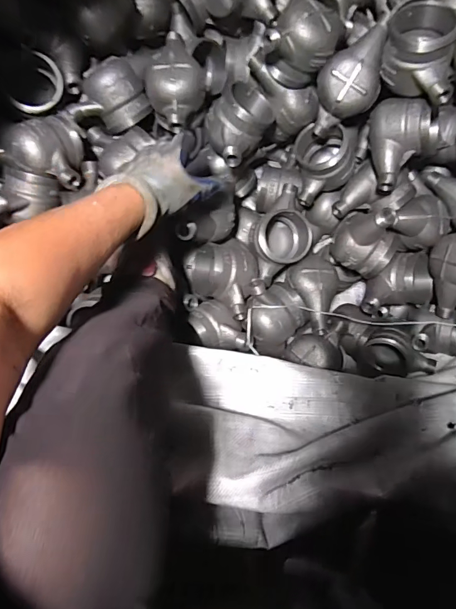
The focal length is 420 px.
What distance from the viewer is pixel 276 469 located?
15.79 inches

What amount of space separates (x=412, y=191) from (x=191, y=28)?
415 millimetres

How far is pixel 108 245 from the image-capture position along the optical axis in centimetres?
35.4

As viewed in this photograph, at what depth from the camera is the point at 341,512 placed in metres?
0.487

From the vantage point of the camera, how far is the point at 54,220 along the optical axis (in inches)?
12.21

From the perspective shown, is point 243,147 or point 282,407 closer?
point 282,407

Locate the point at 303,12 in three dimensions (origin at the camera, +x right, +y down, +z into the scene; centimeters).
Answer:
(9.3, -35.5, 51.3)

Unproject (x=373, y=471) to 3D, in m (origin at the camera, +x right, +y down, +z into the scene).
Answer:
(0.150, 0.172, 0.421)

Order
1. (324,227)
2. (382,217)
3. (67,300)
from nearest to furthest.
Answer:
(67,300)
(382,217)
(324,227)

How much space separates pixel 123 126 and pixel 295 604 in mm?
611

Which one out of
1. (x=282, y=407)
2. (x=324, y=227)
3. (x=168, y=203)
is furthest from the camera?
(x=324, y=227)

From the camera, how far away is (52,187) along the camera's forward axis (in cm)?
57.5

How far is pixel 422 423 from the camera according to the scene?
45.6cm

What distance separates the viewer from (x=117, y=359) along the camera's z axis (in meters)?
0.279

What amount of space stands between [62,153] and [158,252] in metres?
0.201

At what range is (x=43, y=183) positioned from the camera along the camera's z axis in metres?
0.572

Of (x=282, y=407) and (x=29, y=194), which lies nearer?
(x=282, y=407)

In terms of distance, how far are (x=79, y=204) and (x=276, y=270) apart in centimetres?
35.7

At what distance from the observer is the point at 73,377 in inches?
9.99

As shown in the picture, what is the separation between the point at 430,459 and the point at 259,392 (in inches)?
7.94

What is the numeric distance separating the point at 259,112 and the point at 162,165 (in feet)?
0.800

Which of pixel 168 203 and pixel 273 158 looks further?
pixel 273 158

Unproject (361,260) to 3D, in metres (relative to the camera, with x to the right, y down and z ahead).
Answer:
(0.200, -0.065, 0.618)
